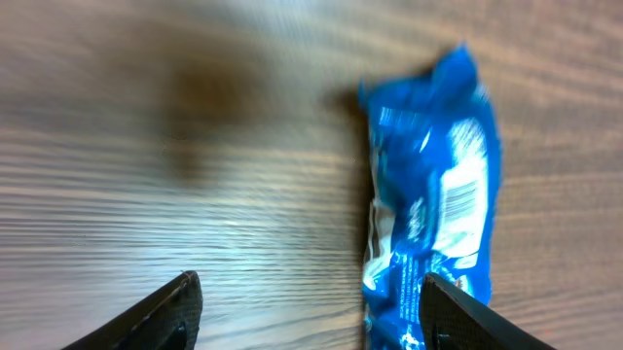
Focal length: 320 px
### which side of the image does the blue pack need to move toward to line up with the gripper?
left

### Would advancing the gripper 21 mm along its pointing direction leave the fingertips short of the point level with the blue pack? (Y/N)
Y.

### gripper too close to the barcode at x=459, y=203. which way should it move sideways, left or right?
left

